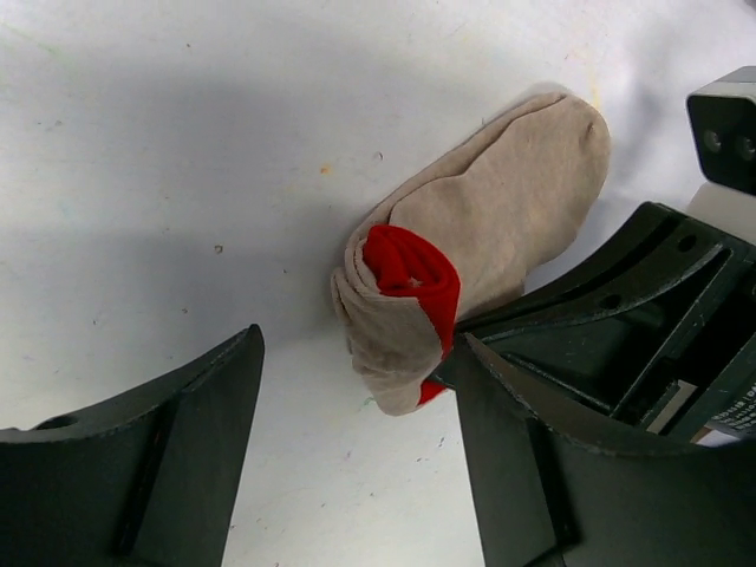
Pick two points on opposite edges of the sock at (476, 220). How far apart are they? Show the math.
Physical span ≈ 15.5 cm
Opposite edges: (352, 361), (583, 101)
Span in pixels = √((583 − 352)² + (361 − 101)²) = 348 px
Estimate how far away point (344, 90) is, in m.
0.15
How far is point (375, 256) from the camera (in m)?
0.17
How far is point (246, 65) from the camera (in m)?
0.13
